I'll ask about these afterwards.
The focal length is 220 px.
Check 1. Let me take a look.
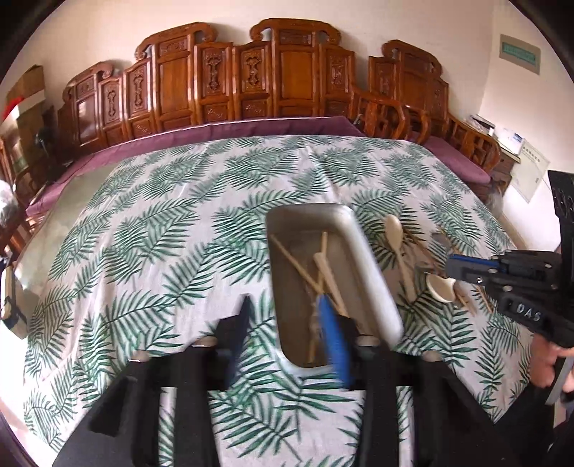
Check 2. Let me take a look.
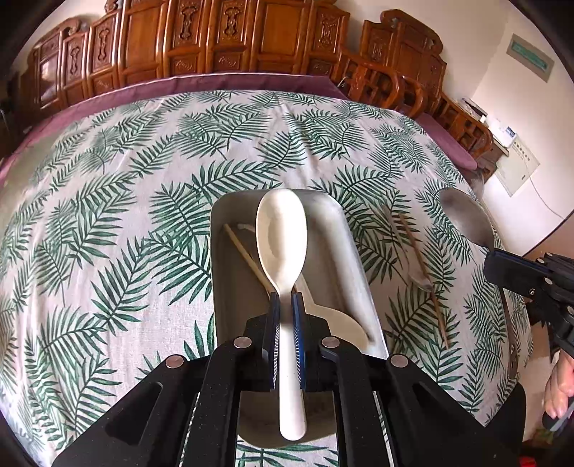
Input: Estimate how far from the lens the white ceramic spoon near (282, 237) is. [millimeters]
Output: 142 mm
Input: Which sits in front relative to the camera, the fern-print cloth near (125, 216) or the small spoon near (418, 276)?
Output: The fern-print cloth
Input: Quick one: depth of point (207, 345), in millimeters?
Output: 172 mm
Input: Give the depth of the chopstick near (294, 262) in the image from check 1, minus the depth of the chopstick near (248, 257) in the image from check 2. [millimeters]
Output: 80 mm
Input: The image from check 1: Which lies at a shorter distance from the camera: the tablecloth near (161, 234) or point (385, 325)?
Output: Point (385, 325)
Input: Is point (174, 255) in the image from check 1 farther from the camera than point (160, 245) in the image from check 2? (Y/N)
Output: Y
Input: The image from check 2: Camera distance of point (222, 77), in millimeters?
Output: 738 mm
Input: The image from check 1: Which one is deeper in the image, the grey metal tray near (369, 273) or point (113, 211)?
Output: Point (113, 211)
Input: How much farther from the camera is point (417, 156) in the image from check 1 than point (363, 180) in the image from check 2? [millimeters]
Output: 275 mm
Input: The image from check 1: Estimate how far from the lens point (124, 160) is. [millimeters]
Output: 538 mm
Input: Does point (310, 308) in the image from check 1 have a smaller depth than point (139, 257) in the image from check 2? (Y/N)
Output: N
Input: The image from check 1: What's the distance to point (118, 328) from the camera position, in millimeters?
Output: 215 mm
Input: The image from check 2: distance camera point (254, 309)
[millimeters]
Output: 196 mm
